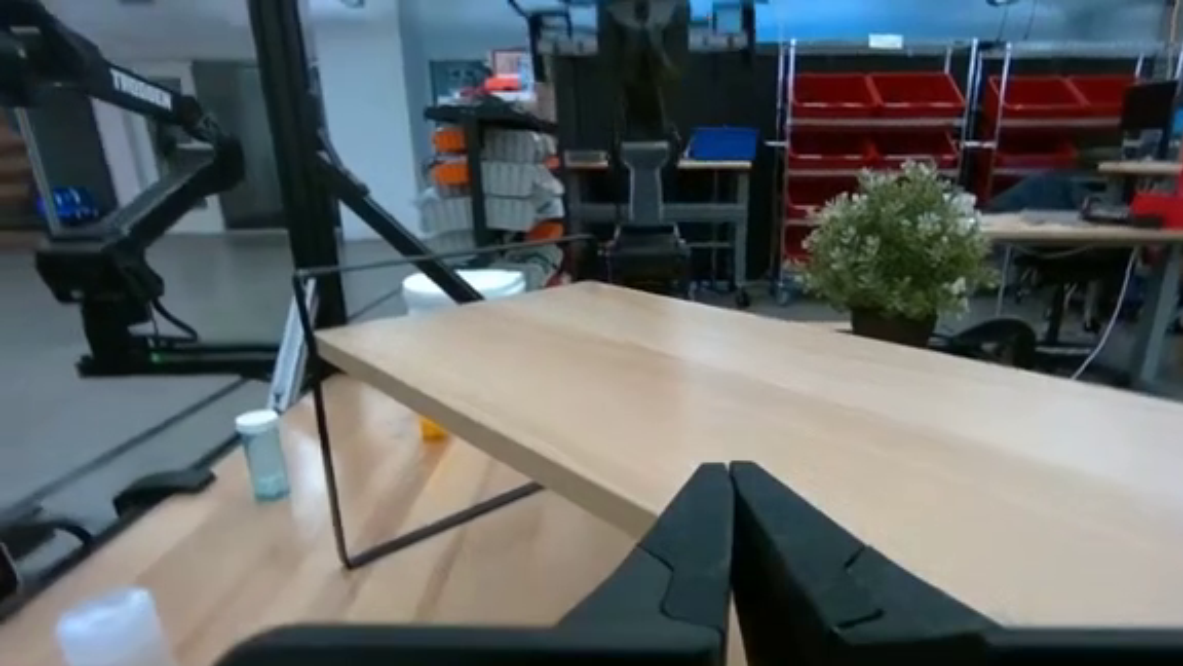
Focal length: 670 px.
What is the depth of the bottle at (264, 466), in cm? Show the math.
Real size: about 6.6 cm
Edge pixels: (256, 412), (269, 500)
Size in the image = sqrt((269 - 256)^2 + (500 - 412)^2) = 89 px
Distance = focal length * real size / size in the image = 670 * 6.6 / 89 = 49.7 cm
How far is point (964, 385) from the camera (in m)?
0.27
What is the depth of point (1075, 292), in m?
3.29
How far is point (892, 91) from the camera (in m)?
4.13
